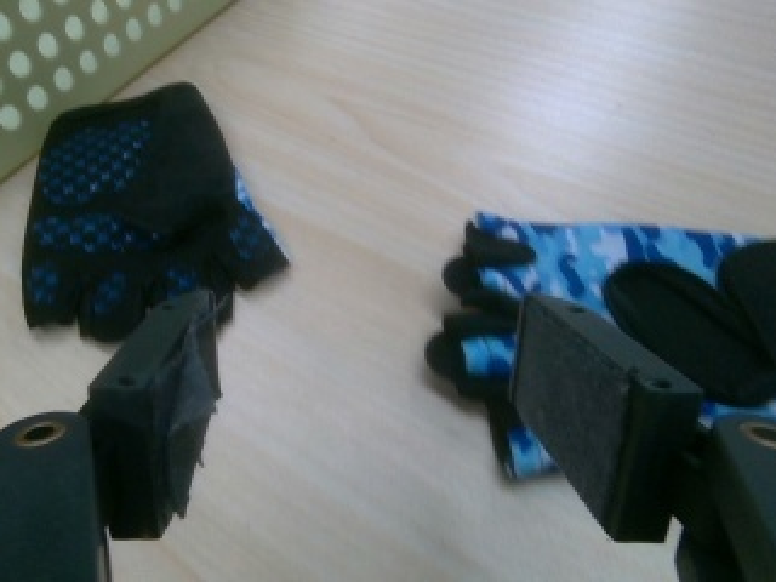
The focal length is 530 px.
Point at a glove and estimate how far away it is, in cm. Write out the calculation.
Pixel: (149, 231)
Edge pixels: (25, 245), (247, 190)
Span in the image = √((247 - 25)² + (245 - 190)²) = 229 px
Physical span ≈ 8.2 cm
Depth = focal length × physical span / span in the image = 530 × 8.2 / 229 = 19.0 cm
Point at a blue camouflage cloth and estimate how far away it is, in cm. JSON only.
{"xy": [583, 248], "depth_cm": 17.3}
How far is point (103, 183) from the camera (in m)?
0.205
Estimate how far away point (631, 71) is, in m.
0.244
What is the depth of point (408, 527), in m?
0.137
